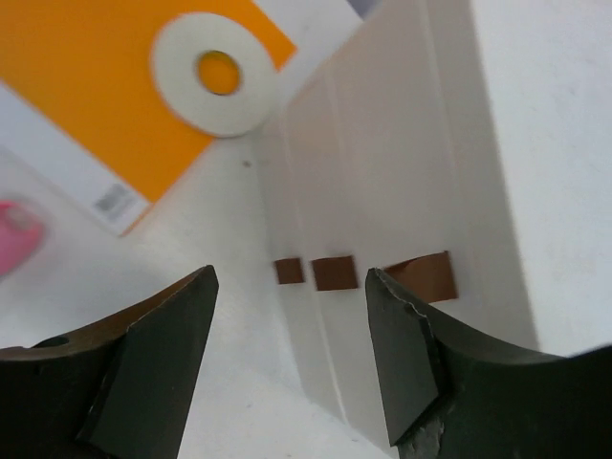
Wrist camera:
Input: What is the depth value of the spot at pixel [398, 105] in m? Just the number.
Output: 0.163
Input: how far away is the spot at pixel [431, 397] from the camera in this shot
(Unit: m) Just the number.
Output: 0.074
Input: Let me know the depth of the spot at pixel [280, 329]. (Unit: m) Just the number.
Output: 0.345
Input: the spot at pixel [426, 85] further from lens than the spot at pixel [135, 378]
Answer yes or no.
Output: yes
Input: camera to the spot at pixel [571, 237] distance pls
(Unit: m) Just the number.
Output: 0.147
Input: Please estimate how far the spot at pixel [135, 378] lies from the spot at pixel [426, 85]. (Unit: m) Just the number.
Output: 0.139
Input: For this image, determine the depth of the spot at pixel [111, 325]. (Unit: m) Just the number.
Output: 0.087
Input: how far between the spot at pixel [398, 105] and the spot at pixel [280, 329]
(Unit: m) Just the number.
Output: 0.240
